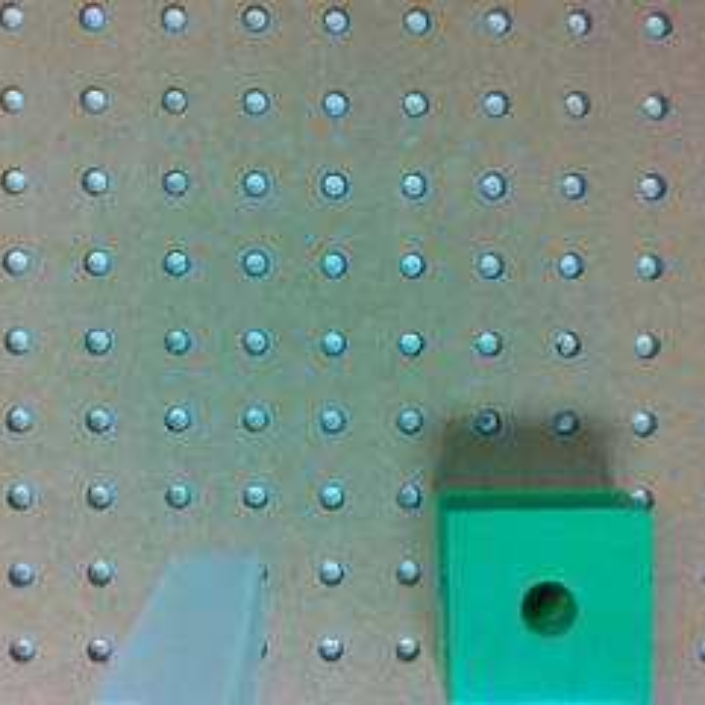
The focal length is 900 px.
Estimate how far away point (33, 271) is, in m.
0.288
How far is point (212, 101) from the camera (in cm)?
28.5
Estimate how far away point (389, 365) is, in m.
0.292
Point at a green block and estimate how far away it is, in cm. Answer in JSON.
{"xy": [541, 568], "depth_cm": 26.6}
